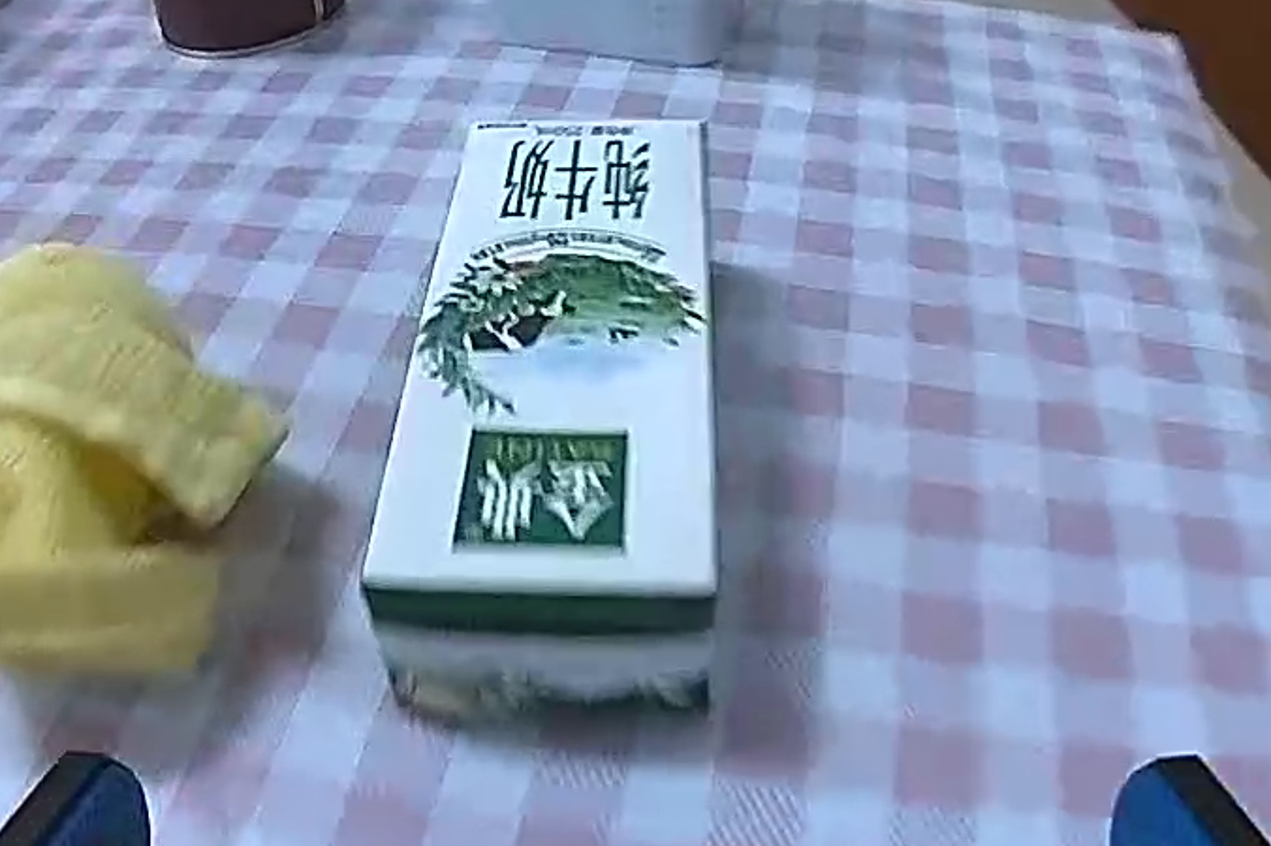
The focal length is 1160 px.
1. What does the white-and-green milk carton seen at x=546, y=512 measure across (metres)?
Close to 0.051 metres.
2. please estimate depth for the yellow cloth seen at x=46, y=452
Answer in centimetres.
That's 17.0 centimetres.
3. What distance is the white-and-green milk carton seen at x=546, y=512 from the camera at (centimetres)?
Roughly 17.3 centimetres.
